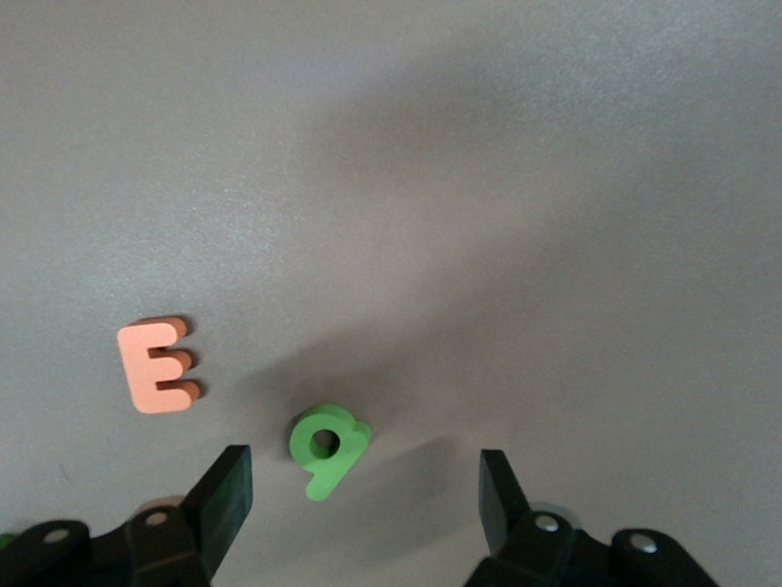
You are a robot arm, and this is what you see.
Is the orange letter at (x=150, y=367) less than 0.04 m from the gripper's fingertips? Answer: no
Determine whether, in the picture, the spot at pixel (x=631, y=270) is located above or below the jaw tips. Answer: above
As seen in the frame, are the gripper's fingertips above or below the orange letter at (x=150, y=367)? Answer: below
